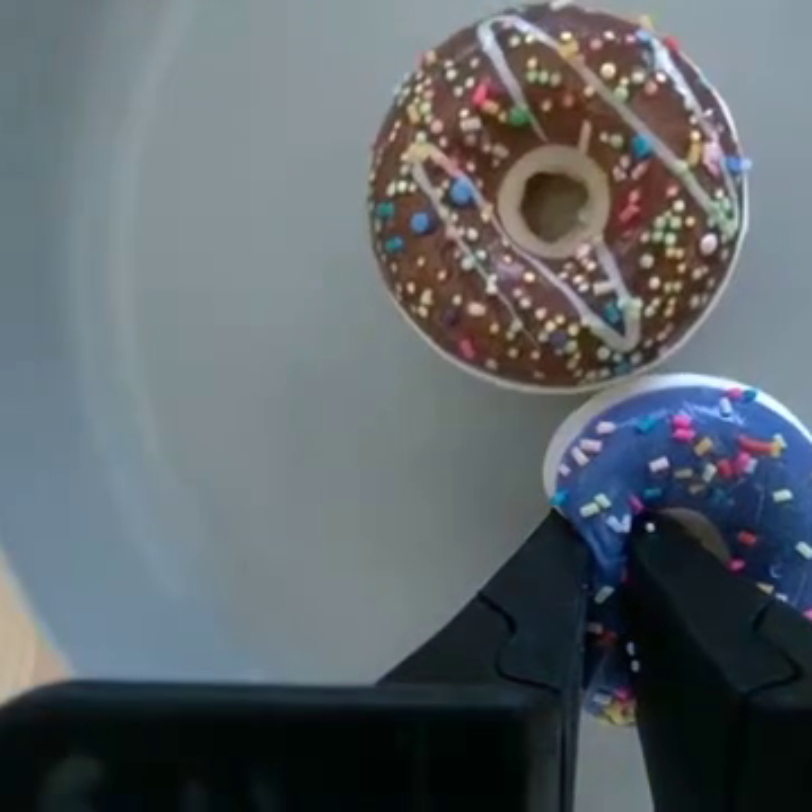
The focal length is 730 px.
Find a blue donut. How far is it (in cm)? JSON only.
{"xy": [686, 447], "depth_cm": 9.3}
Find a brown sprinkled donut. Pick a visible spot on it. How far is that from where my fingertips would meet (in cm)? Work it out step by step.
Where the fingertips would meet: pixel (577, 540), depth ≈ 11.0 cm
Brown sprinkled donut: pixel (560, 172), depth ≈ 8.9 cm
Ahead = object depth - fingertip depth = 8.9 - 11.0 = -2.1 cm
Right of the fingertips ≈ -0.4 cm
Down from the fingertips ≈ -4.8 cm
Distance = sqrt(ahead^2 + right^2 + down^2) = sqrt((-2.1)^2 + (-0.4)^2 + (-4.8)^2) = 5.3 cm
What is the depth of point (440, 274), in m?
0.089
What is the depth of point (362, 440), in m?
0.109
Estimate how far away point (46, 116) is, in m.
0.097
